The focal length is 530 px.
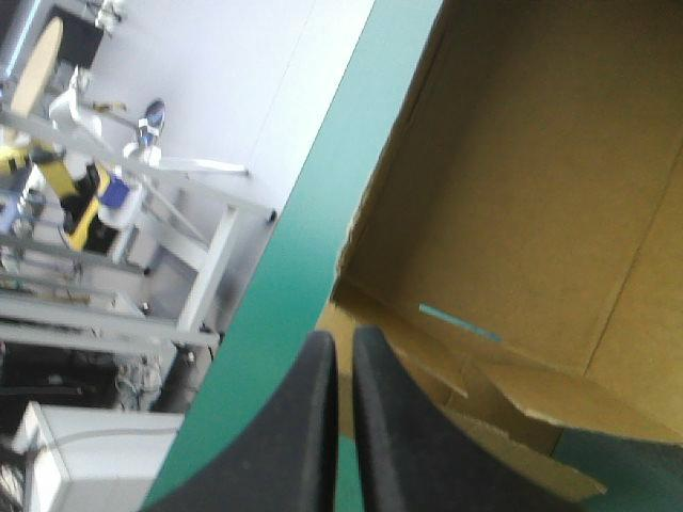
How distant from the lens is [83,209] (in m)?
3.421

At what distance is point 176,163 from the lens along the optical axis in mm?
2400

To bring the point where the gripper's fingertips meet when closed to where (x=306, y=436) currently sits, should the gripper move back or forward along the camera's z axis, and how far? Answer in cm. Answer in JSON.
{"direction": "back", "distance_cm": 4.4}

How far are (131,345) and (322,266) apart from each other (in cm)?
192.9

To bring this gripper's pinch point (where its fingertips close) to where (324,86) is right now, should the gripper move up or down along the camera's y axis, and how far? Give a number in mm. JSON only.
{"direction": "up", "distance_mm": 642}

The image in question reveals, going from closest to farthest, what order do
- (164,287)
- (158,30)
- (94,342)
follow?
(94,342), (164,287), (158,30)

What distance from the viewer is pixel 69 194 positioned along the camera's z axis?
11.003 feet

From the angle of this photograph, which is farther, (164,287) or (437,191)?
(164,287)

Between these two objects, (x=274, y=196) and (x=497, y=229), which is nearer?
(x=497, y=229)

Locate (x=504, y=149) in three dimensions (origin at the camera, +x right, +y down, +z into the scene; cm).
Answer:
(10.4, -5.0, 32.9)

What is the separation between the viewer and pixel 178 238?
2.424m

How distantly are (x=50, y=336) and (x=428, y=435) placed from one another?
222.3 cm

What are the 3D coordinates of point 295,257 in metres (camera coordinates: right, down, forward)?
(-0.051, 0.034, 0.635)

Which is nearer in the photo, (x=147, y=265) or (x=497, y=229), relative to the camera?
(x=497, y=229)

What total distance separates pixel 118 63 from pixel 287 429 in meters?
5.161

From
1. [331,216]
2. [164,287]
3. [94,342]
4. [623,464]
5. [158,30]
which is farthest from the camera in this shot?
[158,30]

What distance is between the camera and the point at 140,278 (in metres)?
2.948

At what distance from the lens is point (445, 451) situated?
71 millimetres

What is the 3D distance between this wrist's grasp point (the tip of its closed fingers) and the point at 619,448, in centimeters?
29.5

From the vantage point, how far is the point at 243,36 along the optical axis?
2998 millimetres

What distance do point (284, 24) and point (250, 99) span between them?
41.6cm

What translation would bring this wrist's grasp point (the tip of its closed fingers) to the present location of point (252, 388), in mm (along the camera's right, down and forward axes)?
(-101, 155, 497)

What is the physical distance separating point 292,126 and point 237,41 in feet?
3.314

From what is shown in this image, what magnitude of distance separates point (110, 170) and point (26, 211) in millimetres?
2315

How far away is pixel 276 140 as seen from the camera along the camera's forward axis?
240.7 centimetres

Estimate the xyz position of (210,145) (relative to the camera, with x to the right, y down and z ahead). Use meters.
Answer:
(-0.691, -0.458, 2.879)

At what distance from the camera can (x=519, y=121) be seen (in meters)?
0.328
